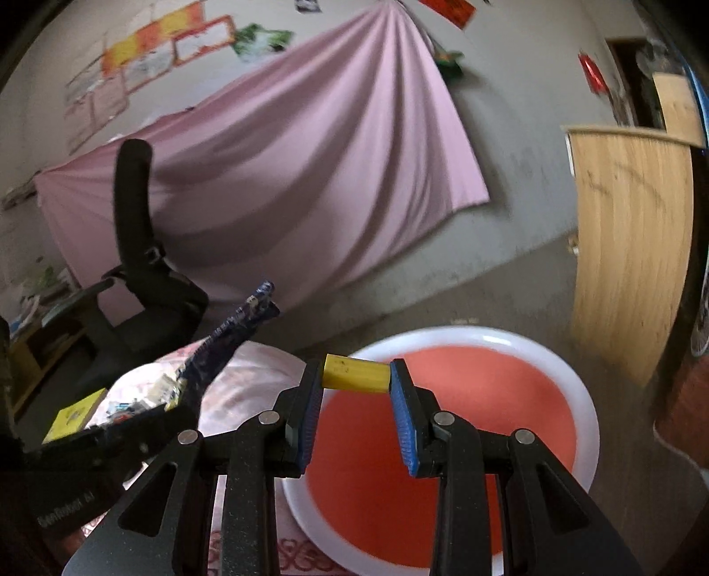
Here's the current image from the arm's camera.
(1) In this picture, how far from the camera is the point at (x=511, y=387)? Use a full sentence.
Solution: From where the picture was taken, the point at (x=511, y=387) is about 25.1 centimetres away.
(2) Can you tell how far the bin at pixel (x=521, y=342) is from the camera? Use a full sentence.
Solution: The z-distance from the camera to the bin at pixel (x=521, y=342) is 24.9 centimetres.
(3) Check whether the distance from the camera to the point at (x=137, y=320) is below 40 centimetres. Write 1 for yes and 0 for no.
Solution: 0
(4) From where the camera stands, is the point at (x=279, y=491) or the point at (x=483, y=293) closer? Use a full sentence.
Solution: Of the point at (x=279, y=491) and the point at (x=483, y=293), the lower depth value goes to the point at (x=279, y=491).
